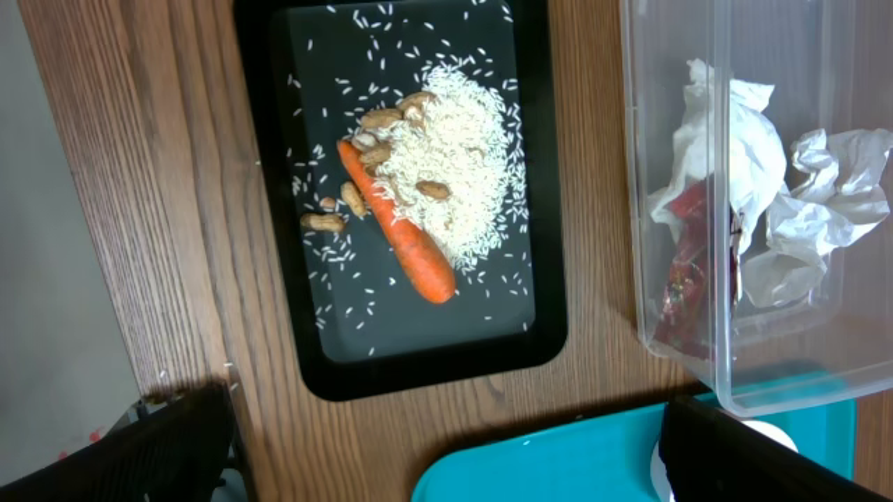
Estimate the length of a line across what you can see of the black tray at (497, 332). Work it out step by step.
True size ≈ 20.5 cm
Edge pixels: (269, 201), (557, 181)
Size in pixels = √((557 - 269)² + (201 - 181)²) = 289 px
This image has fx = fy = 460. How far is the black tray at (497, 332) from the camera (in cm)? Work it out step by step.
Depth = focal length × true size / size in pixels = 460 × 20.5 / 289 = 32.6 cm
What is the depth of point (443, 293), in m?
0.32
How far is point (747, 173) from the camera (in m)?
0.32
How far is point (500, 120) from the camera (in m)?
0.32
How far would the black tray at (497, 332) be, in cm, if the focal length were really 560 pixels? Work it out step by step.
Depth = focal length × true size / size in pixels = 560 × 20.5 / 289 = 39.7 cm
